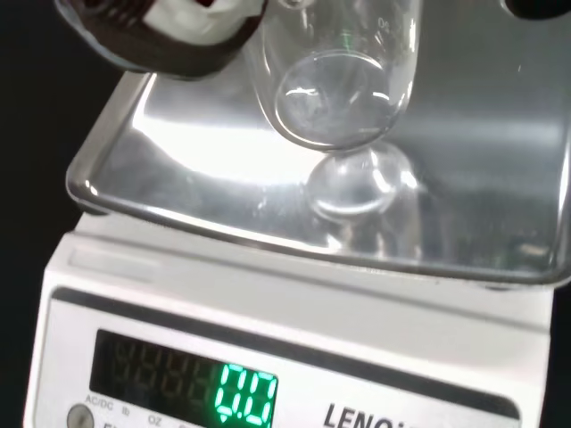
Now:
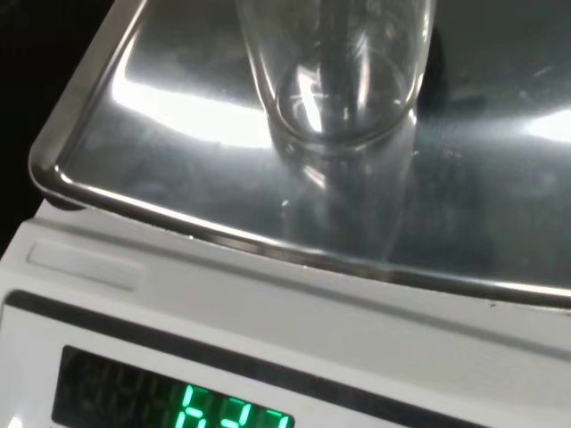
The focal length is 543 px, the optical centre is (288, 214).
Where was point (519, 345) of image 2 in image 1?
[464, 310]
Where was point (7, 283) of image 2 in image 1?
[52, 282]
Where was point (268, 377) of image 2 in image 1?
[259, 346]
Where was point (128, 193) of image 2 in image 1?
[144, 201]
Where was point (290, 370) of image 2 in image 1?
[276, 340]
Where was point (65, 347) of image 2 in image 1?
[99, 330]
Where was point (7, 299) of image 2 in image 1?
[53, 294]
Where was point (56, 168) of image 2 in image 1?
[87, 183]
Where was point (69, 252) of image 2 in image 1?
[100, 255]
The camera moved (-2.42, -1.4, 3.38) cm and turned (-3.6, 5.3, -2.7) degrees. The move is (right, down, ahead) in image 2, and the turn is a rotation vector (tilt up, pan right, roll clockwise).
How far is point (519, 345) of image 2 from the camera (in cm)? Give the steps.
Same point in image 1: (464, 310)
Lens distortion: small
With the camera's turn undone = (464, 310) rotated by (3.6, -5.3, 2.7) degrees = (405, 280)
Disparity in x = 405 − 519 = -114 px
Pixels from centre = 405 − 288 = 117 px
Depth = (focal length × move right − pixels from centre × move ahead) / disparity = (543 × (-2.42) − 117 × 3.38) / (-114) = (-1314.06 − 395.46) / (-114) = -1709.52 / (-114) = 15.0 cm
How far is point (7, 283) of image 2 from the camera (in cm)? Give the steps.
Same point in image 1: (52, 282)
Lens distortion: small
With the camera's turn undone = (52, 282) rotated by (3.6, -5.3, 2.7) degrees = (-11, 237)
Disparity in y = 237 − 283 = -46 px
Pixels from centre = 237 − 214 = 23 px
Depth = (focal length × move down − pixels from centre × move ahead) / disparity = (543 × (-1.4) − 23 × 3.38) / (-46) = (-760.2 − 77.74) / (-46) = -837.94 / (-46) = 18.2 cm
